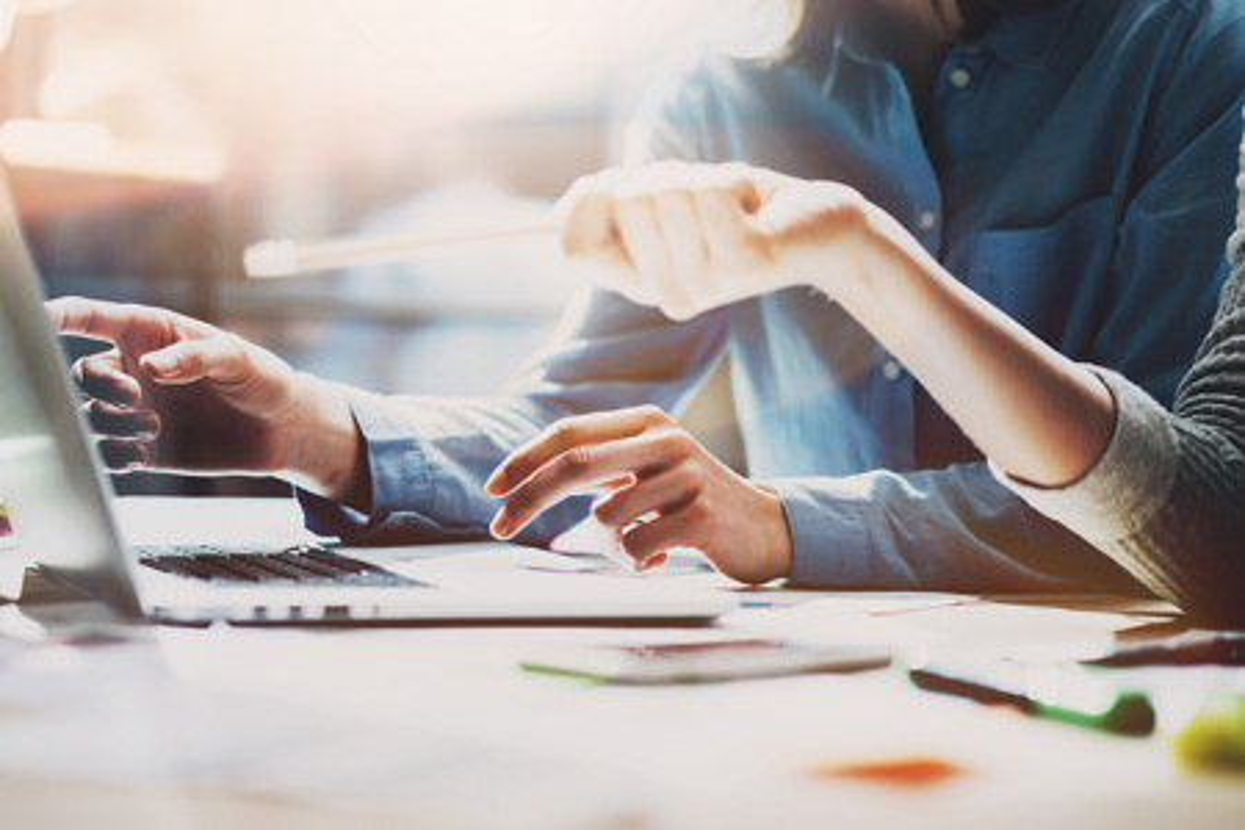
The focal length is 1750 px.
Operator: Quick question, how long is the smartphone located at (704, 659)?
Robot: About 124 millimetres
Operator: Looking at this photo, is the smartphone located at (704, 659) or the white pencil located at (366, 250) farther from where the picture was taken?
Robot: The white pencil
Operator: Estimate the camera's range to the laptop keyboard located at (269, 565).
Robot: About 765 millimetres
